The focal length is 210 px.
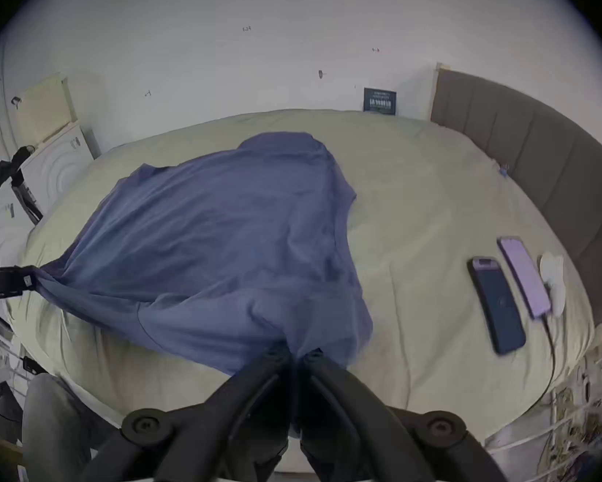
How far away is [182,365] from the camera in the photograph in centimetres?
18.0

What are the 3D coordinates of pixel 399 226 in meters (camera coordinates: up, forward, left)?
(0.023, 0.298, -0.152)

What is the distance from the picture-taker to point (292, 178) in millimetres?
375

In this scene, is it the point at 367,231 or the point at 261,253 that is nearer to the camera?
the point at 261,253

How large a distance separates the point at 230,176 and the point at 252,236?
0.182 metres

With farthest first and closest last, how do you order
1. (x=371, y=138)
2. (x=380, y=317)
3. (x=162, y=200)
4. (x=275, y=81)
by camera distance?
(x=275, y=81)
(x=371, y=138)
(x=162, y=200)
(x=380, y=317)

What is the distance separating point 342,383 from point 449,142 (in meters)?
0.771

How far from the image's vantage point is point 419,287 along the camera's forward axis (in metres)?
0.232

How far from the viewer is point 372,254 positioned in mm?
266

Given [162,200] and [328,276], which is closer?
[328,276]

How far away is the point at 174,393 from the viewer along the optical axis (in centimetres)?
15.6

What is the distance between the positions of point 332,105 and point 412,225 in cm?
92.1

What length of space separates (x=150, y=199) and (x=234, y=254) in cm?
27.0

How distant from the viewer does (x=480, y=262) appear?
24.0cm

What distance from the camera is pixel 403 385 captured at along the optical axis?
15.7cm

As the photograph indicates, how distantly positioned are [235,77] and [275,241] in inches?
40.71

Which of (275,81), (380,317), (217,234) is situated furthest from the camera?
(275,81)

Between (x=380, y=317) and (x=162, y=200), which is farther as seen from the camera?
(x=162, y=200)

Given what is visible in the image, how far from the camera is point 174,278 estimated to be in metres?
0.234

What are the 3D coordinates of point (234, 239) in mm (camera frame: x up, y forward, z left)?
(3, 278, 91)

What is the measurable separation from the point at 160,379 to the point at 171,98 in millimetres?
1309

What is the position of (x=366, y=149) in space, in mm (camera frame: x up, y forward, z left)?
(235, 485, -166)

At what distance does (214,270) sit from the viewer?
24.4cm
